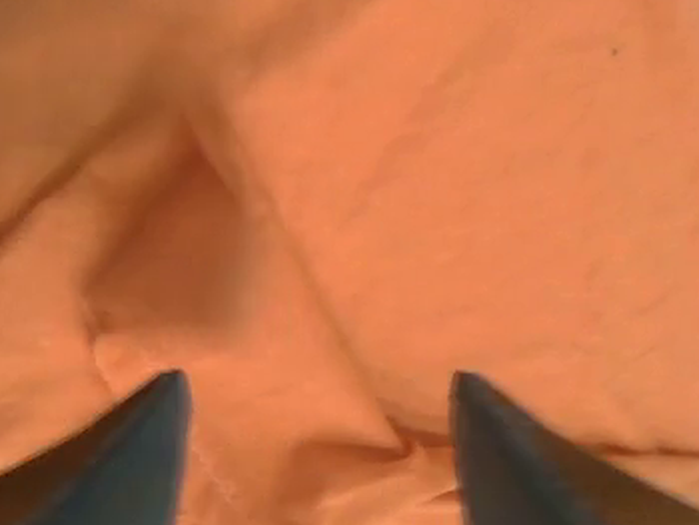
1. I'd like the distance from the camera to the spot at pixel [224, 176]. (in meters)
0.203 m
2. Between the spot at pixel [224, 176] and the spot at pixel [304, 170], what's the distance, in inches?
0.9 in
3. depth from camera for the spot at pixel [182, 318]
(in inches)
8.5 in
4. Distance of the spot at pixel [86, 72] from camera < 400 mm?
yes
